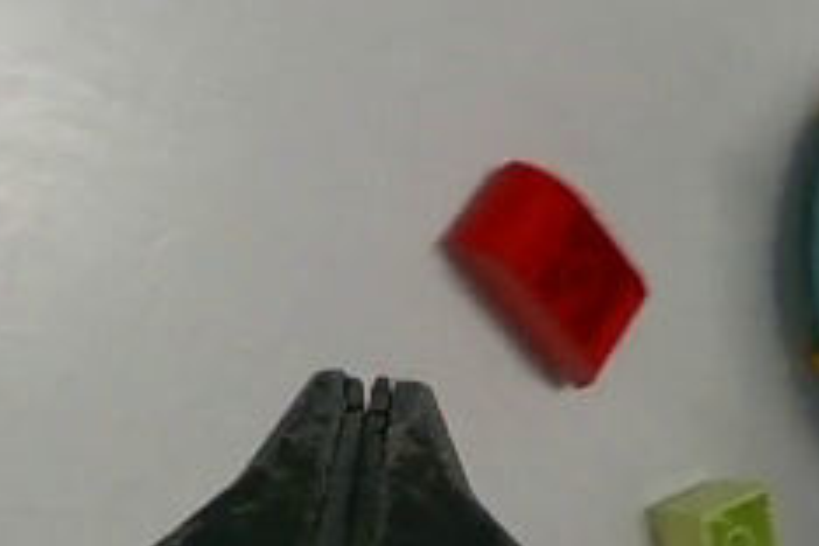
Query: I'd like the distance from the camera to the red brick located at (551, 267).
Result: Roughly 14.8 inches.
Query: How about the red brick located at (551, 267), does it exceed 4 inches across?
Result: No.
